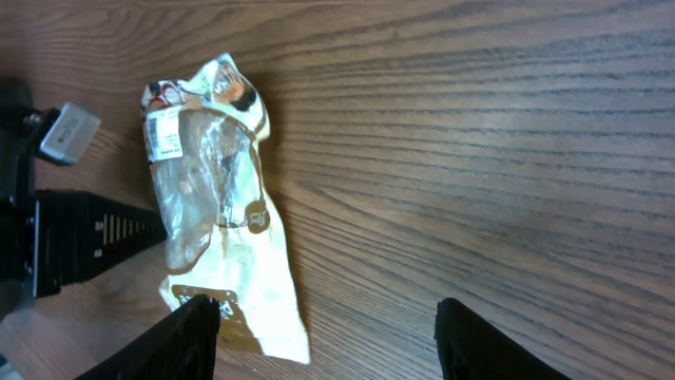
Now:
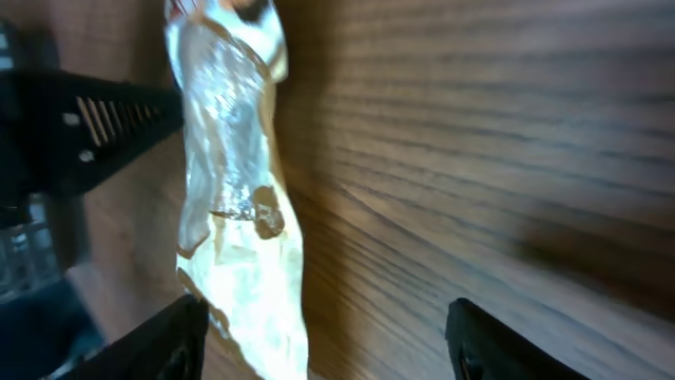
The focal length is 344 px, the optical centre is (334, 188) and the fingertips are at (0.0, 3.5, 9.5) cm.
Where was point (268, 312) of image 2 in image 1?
[266, 286]
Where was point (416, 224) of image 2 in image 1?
[369, 206]
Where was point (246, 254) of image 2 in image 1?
[244, 248]
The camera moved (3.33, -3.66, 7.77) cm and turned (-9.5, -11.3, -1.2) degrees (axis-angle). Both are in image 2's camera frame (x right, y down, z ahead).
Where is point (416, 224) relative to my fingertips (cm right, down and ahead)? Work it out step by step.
Match in image 1: (369, 206)
Lens distortion: small
Corrected for the turn = (369, 206) rotated by (9.5, 11.3, 1.2) degrees = (441, 150)
Shift in y = 150 - 224 = -74 px
Pixels from centre = 150 - 188 = -38 px
Depth = (focal length · move down - pixels from centre · move ahead) / shift = (344 · (-3.66) - (-38) · 7.77) / (-74) = (-1259.04 - (-295.26)) / (-74) = -963.78 / (-74) = 13.0 cm
Right of the camera = (x - centre x) · depth / focal length = (416 - 334) · 13.0 / 344 = 3.1 cm
Down from the camera = (y - centre y) · depth / focal length = (224 - 188) · 13.0 / 344 = 1.4 cm
Offset = (right, down, depth) - fingertips = (3.1, 1.4, 13.0) - (0.0, 3.5, 9.5) = (3.1, -2.1, 3.5) cm
Between the fingers? no
